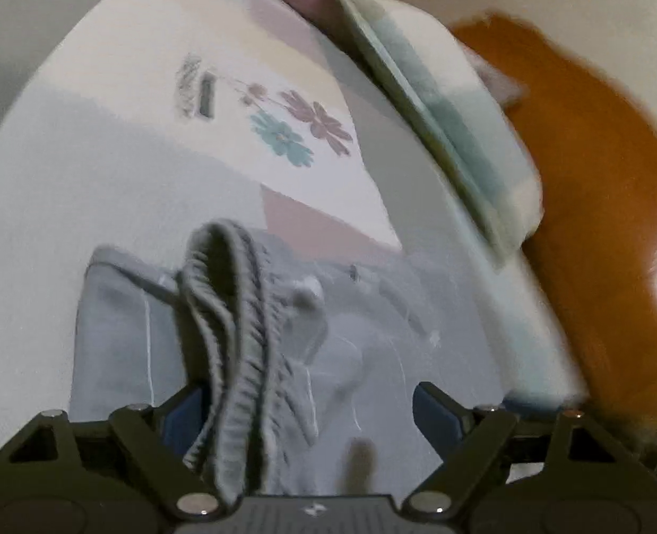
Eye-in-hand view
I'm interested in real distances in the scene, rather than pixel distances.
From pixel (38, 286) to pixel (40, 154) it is 7.2 centimeters.
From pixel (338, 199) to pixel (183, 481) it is 31.3 centimeters.
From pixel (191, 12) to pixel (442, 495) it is 48.1 centimeters.
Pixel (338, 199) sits 35.8 centimeters from the camera.
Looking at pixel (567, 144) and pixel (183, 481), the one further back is pixel (567, 144).
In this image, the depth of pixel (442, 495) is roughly 6.0 centimeters.
